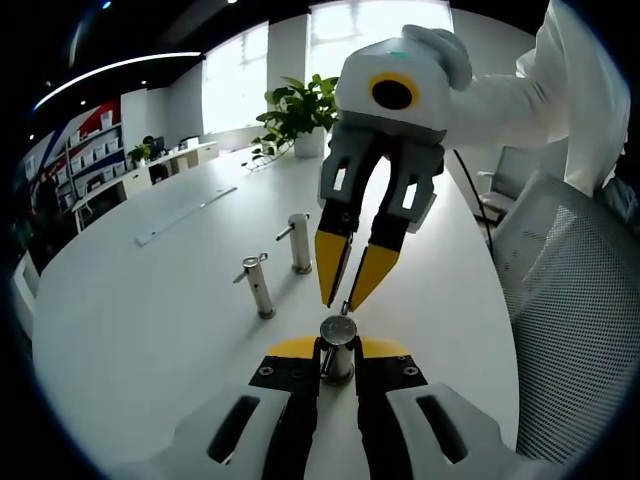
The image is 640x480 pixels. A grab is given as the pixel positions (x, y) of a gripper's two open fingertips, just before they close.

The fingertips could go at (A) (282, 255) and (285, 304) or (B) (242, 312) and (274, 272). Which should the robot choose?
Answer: B

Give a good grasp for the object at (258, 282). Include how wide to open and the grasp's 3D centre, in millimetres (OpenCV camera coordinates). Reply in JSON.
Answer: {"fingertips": [[240, 286], [277, 294]], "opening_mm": 37, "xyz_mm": [-64, 39, 170]}

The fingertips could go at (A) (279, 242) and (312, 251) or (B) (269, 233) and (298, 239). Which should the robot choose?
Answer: A

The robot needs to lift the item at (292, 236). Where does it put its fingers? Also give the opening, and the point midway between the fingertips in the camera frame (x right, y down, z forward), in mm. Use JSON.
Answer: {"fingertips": [[278, 245], [313, 252]], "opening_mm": 40, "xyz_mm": [-39, 4, 216]}

